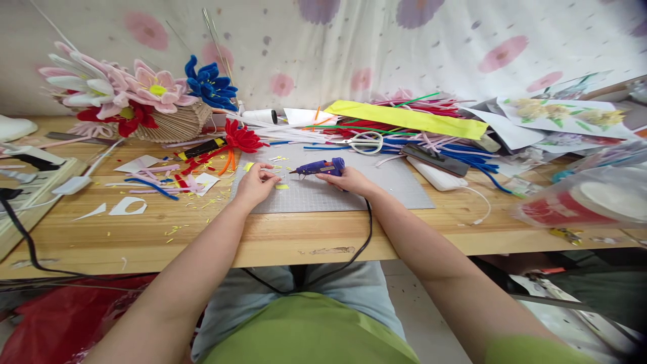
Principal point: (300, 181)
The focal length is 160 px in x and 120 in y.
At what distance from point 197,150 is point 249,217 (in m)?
0.29

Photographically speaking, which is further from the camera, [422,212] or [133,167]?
[133,167]

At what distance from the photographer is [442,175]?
39.0 cm

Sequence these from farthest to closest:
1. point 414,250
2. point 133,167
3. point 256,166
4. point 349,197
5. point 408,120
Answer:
point 408,120 → point 133,167 → point 349,197 → point 256,166 → point 414,250

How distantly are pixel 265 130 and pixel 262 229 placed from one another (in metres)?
0.38

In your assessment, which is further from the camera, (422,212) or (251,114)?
(251,114)

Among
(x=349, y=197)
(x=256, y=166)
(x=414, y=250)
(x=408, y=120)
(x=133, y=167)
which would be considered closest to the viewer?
(x=414, y=250)

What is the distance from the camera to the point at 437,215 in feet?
1.15

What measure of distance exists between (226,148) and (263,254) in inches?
14.53

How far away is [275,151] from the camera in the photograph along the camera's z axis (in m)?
0.46

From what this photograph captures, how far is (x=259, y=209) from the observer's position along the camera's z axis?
335 millimetres

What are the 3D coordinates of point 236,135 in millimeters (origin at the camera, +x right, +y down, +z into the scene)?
(-156, -150, 391)

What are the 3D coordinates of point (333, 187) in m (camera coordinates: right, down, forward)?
(0.077, 0.016, 0.373)

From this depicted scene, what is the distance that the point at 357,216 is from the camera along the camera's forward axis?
331 millimetres

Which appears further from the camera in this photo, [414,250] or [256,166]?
[256,166]

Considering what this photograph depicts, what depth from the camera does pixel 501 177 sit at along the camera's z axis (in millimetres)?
438

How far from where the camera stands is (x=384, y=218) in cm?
28.7

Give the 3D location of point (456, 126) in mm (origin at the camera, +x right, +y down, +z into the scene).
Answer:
(402, -190, 413)

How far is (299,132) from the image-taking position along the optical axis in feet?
1.62

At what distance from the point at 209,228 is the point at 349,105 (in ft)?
1.90

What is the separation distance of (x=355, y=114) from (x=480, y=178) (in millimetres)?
423

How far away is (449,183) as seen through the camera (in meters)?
0.38

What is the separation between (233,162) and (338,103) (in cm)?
41.6
